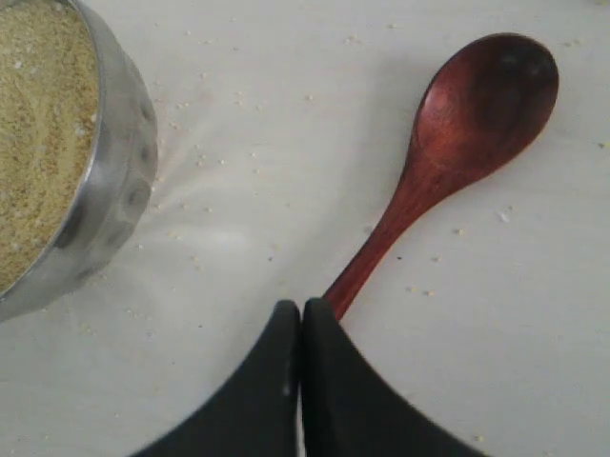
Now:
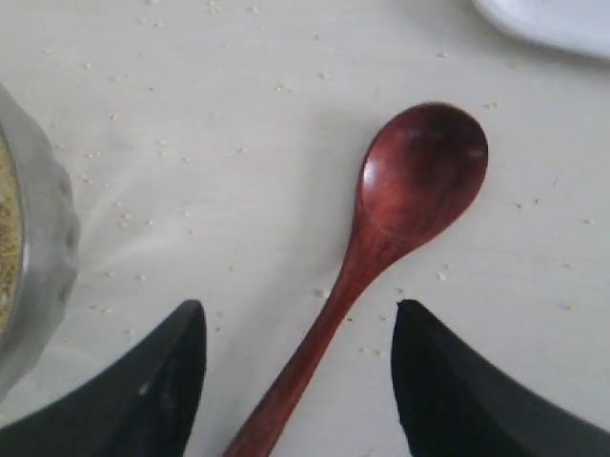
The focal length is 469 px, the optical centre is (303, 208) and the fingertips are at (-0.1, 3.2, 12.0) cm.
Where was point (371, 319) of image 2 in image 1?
[421, 259]
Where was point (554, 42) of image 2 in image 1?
out of view
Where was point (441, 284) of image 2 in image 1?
[503, 226]
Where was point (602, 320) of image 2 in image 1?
out of view
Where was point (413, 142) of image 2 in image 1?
[477, 76]
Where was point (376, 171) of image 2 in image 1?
[435, 108]
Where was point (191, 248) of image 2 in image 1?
[254, 185]
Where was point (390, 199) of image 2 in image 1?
[448, 134]
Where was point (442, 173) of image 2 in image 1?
[507, 106]
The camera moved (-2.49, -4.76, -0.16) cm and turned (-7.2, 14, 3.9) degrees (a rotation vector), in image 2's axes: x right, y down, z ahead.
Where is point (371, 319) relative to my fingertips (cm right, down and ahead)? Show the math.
Same point in image 1: (421, 259)
Lens distortion: small
Without the rotation = (421, 259) rotated by (7.2, -14, -3.9) degrees = (305, 195)
Parallax in y = 195 − 319 = -124 px
Pixels from centre = 195 − 208 = -13 px
Depth = (focal length × move down − pixels from centre × move ahead) / parallax = (469 × (-4.76) − (-13) × (-0.16)) / (-124) = (-2232.44 − 2.08) / (-124) = -2234.52 / (-124) = 18.0 cm
Right of the camera = (x − centre x) × depth / focal length = (371 − 303) × 18.0 / 469 = 2.6 cm
Down from the camera = (y − centre y) × depth / focal length = (319 − 208) × 18.0 / 469 = 4.3 cm
Offset = (right, down, depth) − fingertips = (2.6, 4.3, 18.0) − (-0.1, 3.2, 12.0) = (2.7, 1.1, 6.0) cm
Between the fingers? no
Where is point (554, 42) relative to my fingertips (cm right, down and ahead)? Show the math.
Same point in image 1: out of view, so can't triangulate
Depth by eye ≈ 17.7 cm
Right of the camera = (x − centre x) × depth / focal length = (554 − 303) × 17.7 / 469 = 9.5 cm
Down from the camera = (y − centre y) × depth / focal length = (42 − 208) × 17.7 / 469 = -6.3 cm
Offset = (right, down, depth) − fingertips = (9.5, -6.3, 17.7) − (-0.1, 3.2, 12.0) = (9.6, -9.5, 5.7) cm
Between the fingers? no
